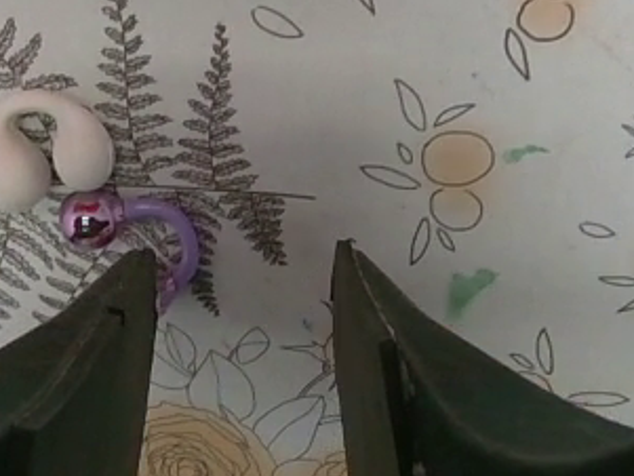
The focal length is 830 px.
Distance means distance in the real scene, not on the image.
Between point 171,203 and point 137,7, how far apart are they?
40mm

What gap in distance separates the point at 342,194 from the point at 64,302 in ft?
0.22

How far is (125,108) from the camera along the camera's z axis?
0.522 ft

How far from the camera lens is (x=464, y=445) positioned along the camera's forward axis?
6.7 cm

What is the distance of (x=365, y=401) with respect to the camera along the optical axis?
0.360ft

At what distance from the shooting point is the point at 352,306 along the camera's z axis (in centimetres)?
12.5

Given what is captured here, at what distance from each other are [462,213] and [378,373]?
68mm

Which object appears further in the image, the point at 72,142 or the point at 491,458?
the point at 72,142

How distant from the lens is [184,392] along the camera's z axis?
0.19 meters

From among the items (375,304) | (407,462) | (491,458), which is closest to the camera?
(491,458)

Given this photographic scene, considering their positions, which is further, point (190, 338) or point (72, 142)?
point (190, 338)

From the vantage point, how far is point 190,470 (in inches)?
7.69

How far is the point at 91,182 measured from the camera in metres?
0.16

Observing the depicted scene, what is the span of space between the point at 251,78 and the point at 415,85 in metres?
0.03

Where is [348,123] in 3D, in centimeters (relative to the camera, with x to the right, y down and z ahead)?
(0.6, -2.1, 15.3)

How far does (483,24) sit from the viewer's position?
142 millimetres

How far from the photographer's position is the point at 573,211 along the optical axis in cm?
15.4

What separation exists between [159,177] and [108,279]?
41mm

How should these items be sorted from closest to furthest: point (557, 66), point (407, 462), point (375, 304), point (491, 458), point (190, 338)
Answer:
1. point (491, 458)
2. point (407, 462)
3. point (375, 304)
4. point (557, 66)
5. point (190, 338)

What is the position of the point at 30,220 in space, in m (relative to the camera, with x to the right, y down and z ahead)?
(-0.061, -0.004, 0.173)

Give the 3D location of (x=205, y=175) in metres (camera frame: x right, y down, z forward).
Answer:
(-0.022, -0.012, 0.162)

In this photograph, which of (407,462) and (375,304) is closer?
(407,462)

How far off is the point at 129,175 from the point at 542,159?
79mm
